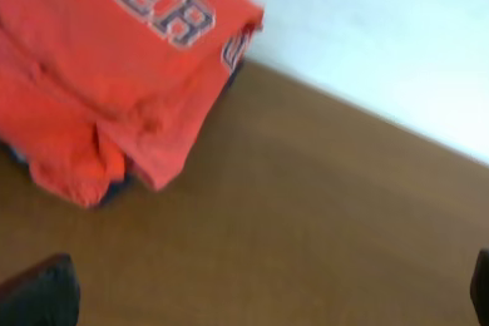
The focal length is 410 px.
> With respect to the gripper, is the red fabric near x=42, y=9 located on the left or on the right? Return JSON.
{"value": "left"}
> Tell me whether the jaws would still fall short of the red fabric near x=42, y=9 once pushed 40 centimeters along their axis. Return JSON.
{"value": false}
